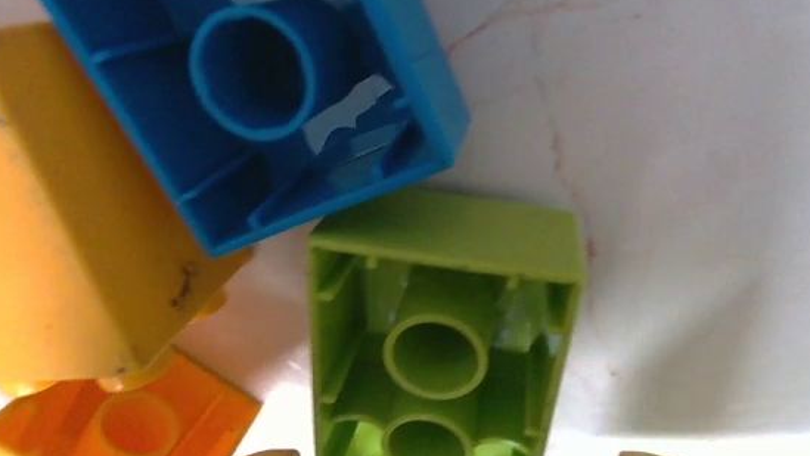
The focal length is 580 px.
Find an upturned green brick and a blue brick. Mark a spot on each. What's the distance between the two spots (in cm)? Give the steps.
Upturned green brick: at (441, 408), depth ~ 7.8 cm
Blue brick: at (264, 67), depth ~ 6.9 cm
Difference across the image ~ 4.8 cm
Depth difference = 7.8 - 6.9 = 0.9 cm
Straight-line distance = sqrt(difference across the image**2 + depth difference**2) = sqrt(4.8**2 + 0.9**2) = 4.9 cm
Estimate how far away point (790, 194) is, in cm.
7.9
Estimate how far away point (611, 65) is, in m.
0.074
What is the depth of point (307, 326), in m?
0.100
